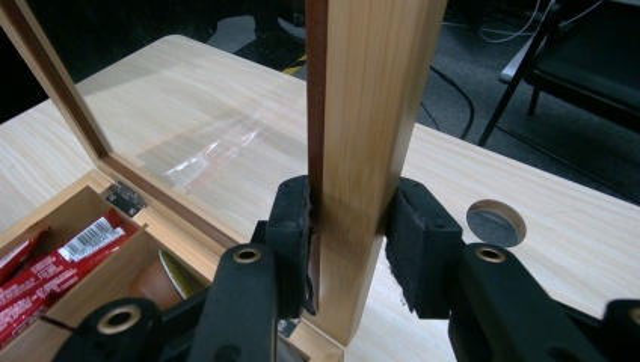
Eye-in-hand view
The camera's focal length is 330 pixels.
| sensor-to-surface at 436,124 distance | 128.6 cm |
| measured distance the surface at 313,192 to the surface at 550,138 | 141.5 cm |
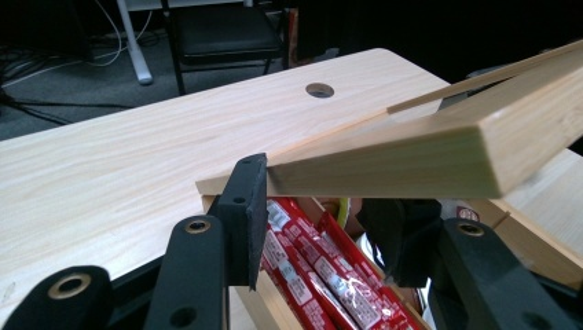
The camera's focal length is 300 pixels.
| sensor-to-surface at 246,128 distance | 42.5 cm |
| measured distance the surface at 46,95 to the surface at 63,37 | 29.4 cm |
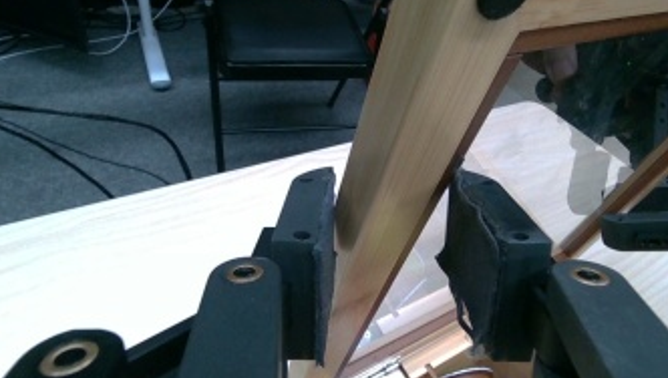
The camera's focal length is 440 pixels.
| sensor-to-surface at 429,65 distance | 7.1 cm |
| measured distance the surface at 19,73 to the surface at 274,169 | 155.6 cm |
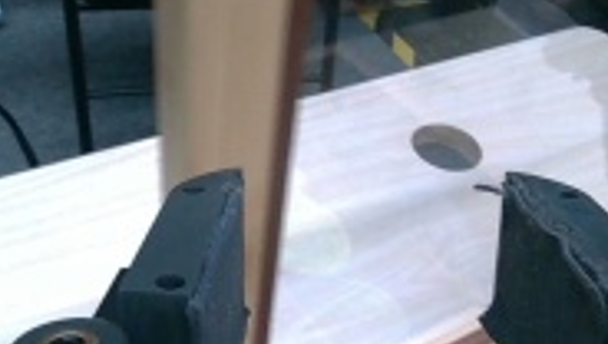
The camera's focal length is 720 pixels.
| sensor-to-surface at 358,319 distance | 23.9 cm |
| measured distance the surface at 477,282 to the surface at 150,57 | 142.1 cm |
